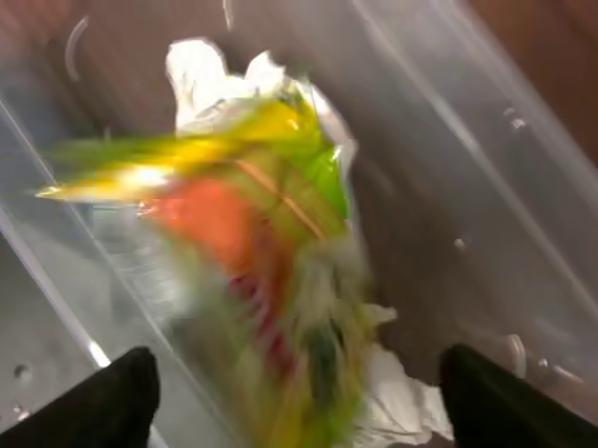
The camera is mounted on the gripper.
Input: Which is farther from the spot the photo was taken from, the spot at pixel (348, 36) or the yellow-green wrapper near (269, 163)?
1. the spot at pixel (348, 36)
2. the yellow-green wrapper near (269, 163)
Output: 1.
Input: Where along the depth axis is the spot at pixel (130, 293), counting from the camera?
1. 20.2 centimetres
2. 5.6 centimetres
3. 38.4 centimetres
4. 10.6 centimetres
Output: 1.
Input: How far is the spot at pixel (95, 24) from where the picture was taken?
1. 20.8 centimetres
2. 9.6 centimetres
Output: 1.
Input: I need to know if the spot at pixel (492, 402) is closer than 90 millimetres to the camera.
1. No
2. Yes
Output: 2.
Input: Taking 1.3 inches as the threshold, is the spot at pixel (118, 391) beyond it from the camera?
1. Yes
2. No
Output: 1.
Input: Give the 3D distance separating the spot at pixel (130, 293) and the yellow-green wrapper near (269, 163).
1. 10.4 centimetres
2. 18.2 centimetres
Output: 1.
